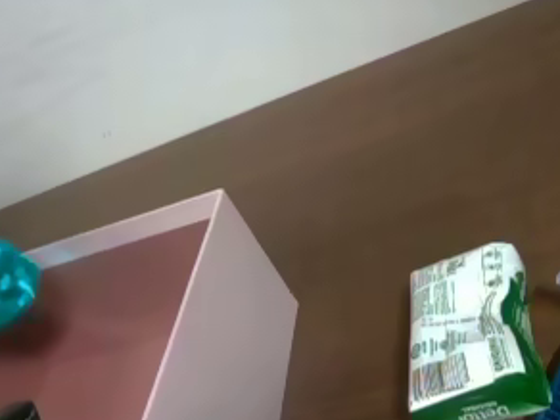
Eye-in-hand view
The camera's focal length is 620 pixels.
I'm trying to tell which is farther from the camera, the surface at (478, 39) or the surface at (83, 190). the surface at (83, 190)
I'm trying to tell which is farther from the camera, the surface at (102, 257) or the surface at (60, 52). the surface at (60, 52)
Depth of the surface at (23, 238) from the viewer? 0.659 meters
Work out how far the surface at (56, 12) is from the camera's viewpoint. 0.617 meters
